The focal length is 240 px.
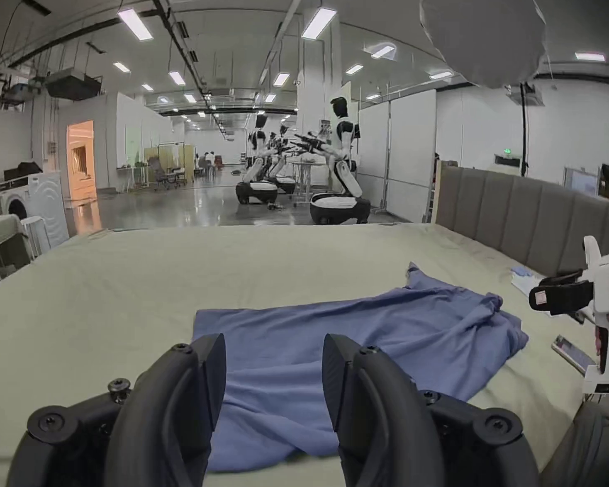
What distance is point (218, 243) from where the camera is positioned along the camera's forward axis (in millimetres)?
813

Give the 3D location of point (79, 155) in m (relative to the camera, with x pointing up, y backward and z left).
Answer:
(2.695, -4.566, 6.817)

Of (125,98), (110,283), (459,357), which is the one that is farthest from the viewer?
(125,98)

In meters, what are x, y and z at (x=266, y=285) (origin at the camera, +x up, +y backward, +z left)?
(-0.102, -0.563, 0.092)

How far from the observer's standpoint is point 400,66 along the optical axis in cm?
675.2

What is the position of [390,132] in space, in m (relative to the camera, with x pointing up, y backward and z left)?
(1.664, -3.227, -1.361)

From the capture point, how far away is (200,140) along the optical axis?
266.09 inches

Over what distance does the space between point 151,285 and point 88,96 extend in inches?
312.95

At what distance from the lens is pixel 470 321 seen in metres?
0.425

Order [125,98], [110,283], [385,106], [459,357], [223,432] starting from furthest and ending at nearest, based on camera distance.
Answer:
[125,98] > [385,106] > [110,283] > [459,357] > [223,432]

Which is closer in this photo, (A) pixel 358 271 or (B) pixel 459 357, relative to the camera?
(B) pixel 459 357

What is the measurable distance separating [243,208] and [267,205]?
430mm

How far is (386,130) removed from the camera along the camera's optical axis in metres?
3.329

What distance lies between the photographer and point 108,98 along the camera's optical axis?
423.9cm

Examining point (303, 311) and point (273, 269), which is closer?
point (303, 311)

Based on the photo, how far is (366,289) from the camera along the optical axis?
0.571 meters

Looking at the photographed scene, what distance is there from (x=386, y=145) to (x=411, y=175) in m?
0.779

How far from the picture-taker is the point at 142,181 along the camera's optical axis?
5.901m

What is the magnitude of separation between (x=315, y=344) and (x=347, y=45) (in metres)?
8.691

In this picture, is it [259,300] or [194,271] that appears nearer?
[259,300]

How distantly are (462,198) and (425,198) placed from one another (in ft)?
6.033

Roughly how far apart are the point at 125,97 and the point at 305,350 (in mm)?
8205

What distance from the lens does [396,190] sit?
3.291 meters
